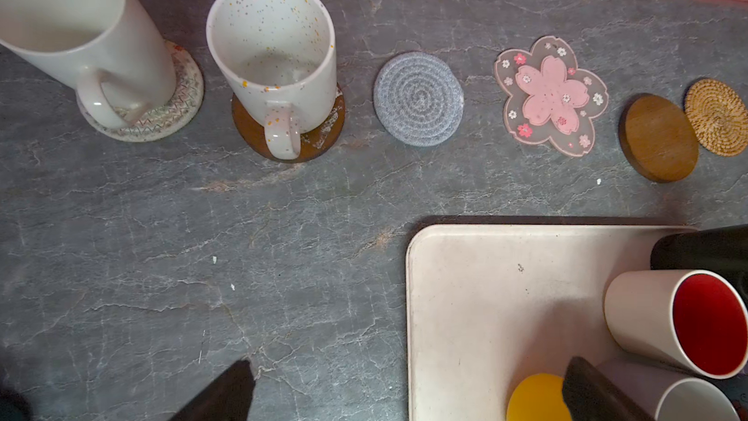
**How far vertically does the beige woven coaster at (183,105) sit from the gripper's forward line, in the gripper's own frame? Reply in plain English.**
The TCP, moving up or down in the tool frame to center on the beige woven coaster, needs to go 2.3 cm up.

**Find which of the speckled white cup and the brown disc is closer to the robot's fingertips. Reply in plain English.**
Comparing distances from the fingertips to the speckled white cup and to the brown disc, the shorter one belongs to the brown disc.

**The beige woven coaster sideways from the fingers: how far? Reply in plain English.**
The lateral offset of the beige woven coaster from the gripper fingertips is 21.9 cm left.

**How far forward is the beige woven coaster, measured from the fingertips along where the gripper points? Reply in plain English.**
The approach-axis offset between the TCP and the beige woven coaster is 25.1 cm.

